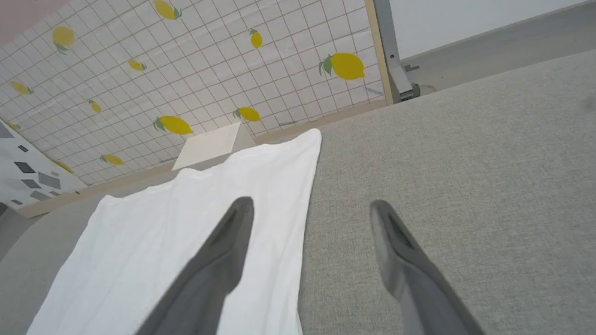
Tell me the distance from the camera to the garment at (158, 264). ~0.305 meters
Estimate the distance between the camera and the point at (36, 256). ~0.444 meters
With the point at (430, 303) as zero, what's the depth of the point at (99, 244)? ~0.312 meters
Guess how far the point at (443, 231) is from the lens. ~0.219 meters
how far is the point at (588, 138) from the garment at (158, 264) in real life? ~0.414 meters
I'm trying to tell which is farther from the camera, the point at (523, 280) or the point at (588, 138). The point at (588, 138)
